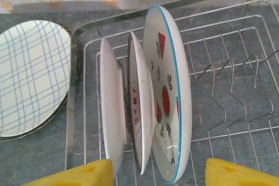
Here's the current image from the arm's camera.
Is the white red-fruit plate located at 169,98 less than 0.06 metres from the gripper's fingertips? no
